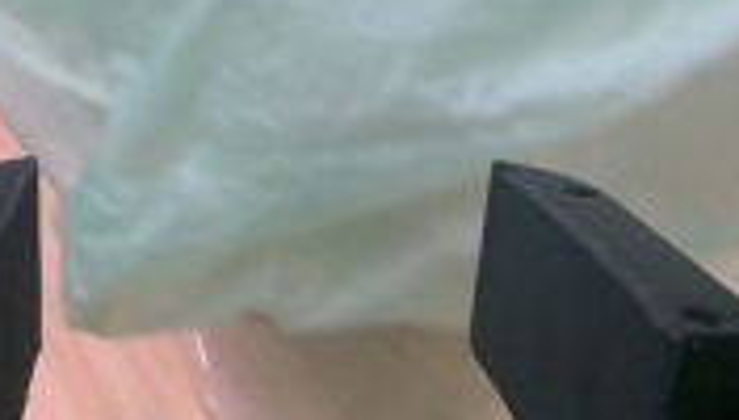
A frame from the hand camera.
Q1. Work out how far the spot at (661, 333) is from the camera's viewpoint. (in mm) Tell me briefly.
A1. The spot at (661, 333) is at a depth of 79 millimeters.

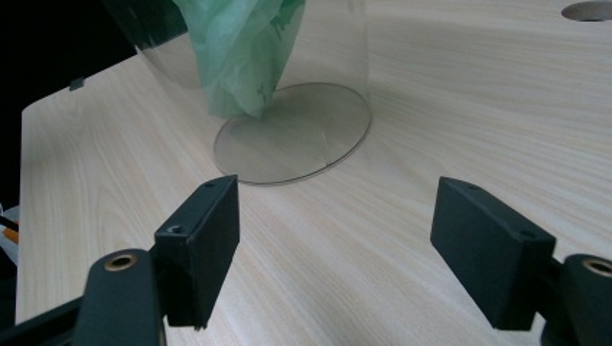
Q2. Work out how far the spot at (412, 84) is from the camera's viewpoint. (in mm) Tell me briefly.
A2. The spot at (412, 84) is at a depth of 277 millimeters.

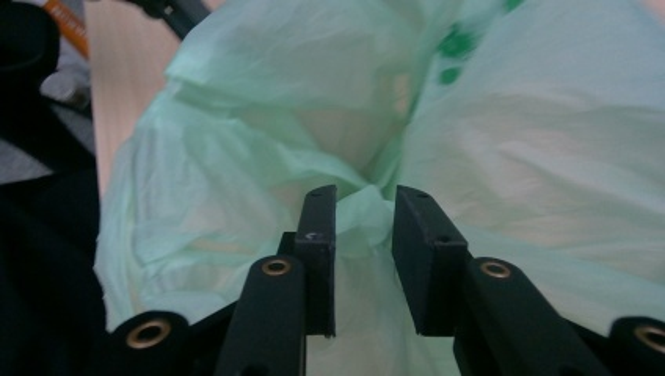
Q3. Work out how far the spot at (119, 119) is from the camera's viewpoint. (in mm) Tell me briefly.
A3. The spot at (119, 119) is at a depth of 288 millimeters.

